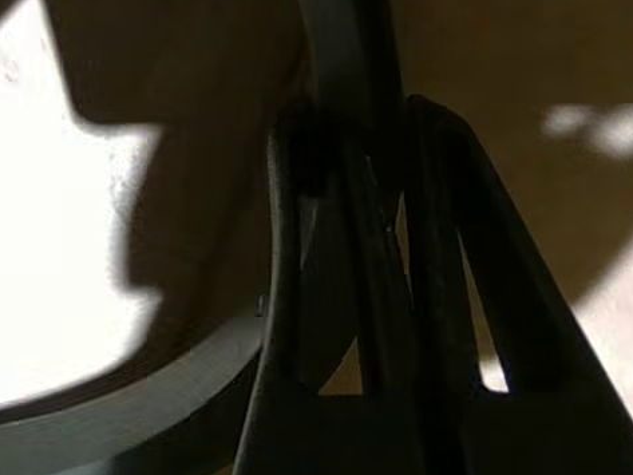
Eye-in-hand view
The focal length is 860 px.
From the lens, the spot at pixel [87, 64] is about 5.5 inches away.
In this photo, of the spot at pixel [50, 92] and the spot at pixel [194, 225], the one closer to the camera is the spot at pixel [50, 92].
The distance of the spot at pixel [107, 109] from the spot at pixel [201, 174] is about 0.9 inches.
Relative to the camera, the spot at pixel [84, 101] sits at a depth of 5.8 inches.
The distance between the camera and the spot at pixel [378, 36] comes out to 4.7 inches.
The spot at pixel [107, 109] is at a depth of 5.8 inches.
Going straight from the spot at pixel [378, 36] to the spot at pixel [50, 92] covers 2.3 inches.
The spot at pixel [201, 174] has a depth from the camera of 6.3 inches.
